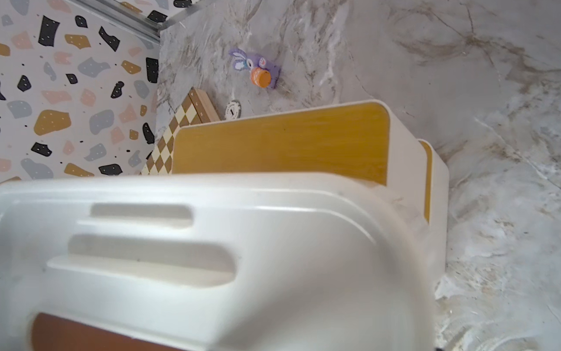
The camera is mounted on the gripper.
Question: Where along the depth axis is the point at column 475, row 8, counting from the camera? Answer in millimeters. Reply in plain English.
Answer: That's 297 millimeters.

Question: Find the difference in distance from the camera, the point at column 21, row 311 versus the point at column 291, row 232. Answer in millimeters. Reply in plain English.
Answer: About 61 millimeters.

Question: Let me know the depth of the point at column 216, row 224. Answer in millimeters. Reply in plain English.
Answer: The point at column 216, row 224 sits about 92 millimeters away.

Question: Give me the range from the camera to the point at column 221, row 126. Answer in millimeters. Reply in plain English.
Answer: Around 247 millimeters.

